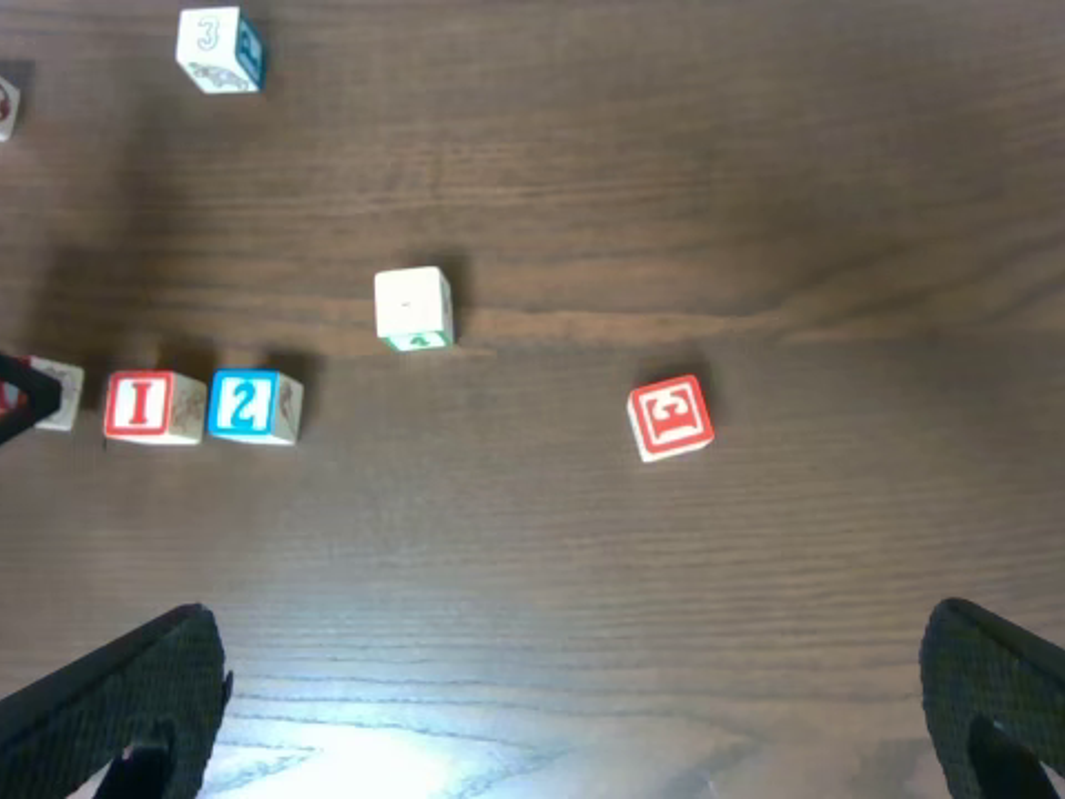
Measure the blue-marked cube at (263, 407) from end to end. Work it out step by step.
Real size ~ 3.8 cm
Opposite edges: (212, 402), (300, 411)
Size in the image = sqrt((300 - 212)**2 + (411 - 402)**2) = 88 px
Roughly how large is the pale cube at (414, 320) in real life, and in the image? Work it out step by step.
Real size ~ 3.7 cm
Opposite edges: (410, 270), (417, 349)
Size in the image = sqrt((417 - 410)**2 + (349 - 270)**2) = 79 px
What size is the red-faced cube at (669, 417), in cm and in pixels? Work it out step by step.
Real size ~ 3.2 cm
Opposite edges: (632, 430), (704, 407)
Size in the image = sqrt((704 - 632)**2 + (430 - 407)**2) = 76 px
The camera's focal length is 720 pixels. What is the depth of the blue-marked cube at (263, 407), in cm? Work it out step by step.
Depth = focal length * real size / size in the image = 720 * 3.8 / 88 = 31.1 cm
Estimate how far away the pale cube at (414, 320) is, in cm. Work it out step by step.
Depth = focal length * real size / size in the image = 720 * 3.7 / 79 = 33.7 cm
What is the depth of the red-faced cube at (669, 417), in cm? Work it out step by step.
Depth = focal length * real size / size in the image = 720 * 3.2 / 76 = 30.3 cm
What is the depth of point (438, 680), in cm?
32.3
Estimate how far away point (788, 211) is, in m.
0.357
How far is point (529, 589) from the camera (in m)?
0.329
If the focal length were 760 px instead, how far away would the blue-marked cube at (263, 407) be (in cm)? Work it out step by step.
Depth = focal length * real size / size in the image = 760 * 3.8 / 88 = 32.8 cm
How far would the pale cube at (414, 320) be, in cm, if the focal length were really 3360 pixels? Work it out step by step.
Depth = focal length * real size / size in the image = 3360 * 3.7 / 79 = 157.4 cm
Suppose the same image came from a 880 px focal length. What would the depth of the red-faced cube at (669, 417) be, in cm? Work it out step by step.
Depth = focal length * real size / size in the image = 880 * 3.2 / 76 = 37.1 cm
